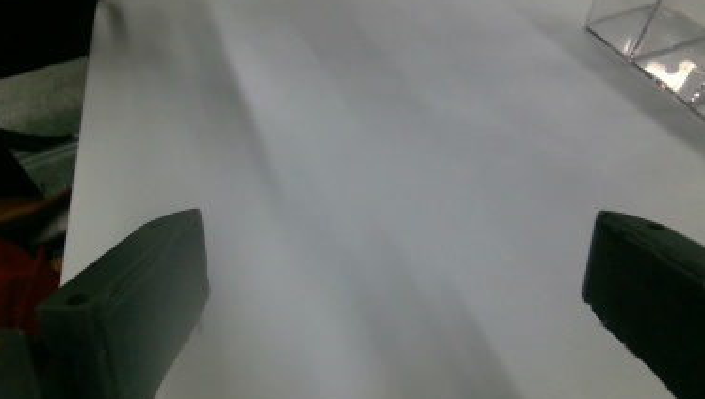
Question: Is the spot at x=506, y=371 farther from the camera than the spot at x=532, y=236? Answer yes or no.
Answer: no

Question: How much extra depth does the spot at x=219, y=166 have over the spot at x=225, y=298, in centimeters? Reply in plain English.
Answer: The distance from the camera to the spot at x=219, y=166 exceeds that to the spot at x=225, y=298 by 4.5 centimeters.

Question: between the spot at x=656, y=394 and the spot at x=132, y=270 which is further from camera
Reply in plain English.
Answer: When the spot at x=656, y=394 and the spot at x=132, y=270 are compared by camera distance, the farther is the spot at x=656, y=394.

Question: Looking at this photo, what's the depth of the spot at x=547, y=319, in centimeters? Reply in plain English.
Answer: From the look of it, the spot at x=547, y=319 is 14.8 centimeters from the camera.

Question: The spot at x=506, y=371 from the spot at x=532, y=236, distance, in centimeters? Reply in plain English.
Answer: The direct distance between the spot at x=506, y=371 and the spot at x=532, y=236 works out to 5.7 centimeters.

